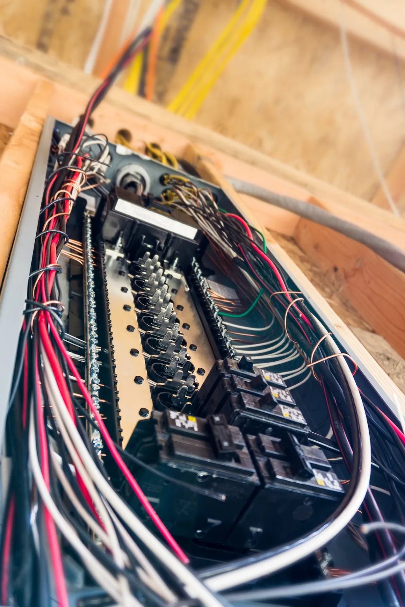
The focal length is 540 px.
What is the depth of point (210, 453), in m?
0.39
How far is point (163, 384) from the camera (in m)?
0.49
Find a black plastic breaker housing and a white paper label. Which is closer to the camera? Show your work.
Black plastic breaker housing: pixel (237, 473), depth ≈ 38.6 cm
White paper label: pixel (155, 219), depth ≈ 66.4 cm
Comparison: 38.6 < 66.4
Closer to the camera: black plastic breaker housing
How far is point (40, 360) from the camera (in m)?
0.39
